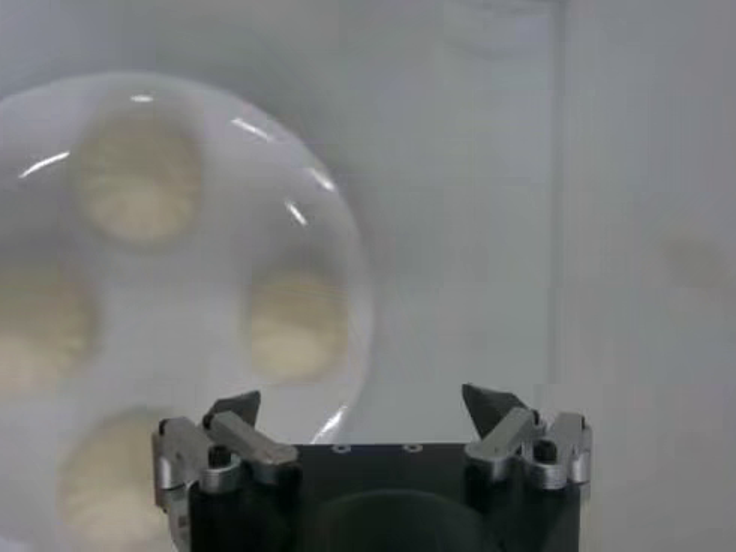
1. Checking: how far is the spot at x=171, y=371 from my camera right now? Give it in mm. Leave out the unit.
341
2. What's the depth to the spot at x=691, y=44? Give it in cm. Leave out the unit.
54.7
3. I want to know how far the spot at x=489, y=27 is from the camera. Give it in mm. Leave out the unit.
483
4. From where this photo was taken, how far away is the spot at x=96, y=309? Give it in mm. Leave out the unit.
318
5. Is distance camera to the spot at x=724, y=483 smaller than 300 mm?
No
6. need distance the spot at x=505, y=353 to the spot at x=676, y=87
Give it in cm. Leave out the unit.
35.0
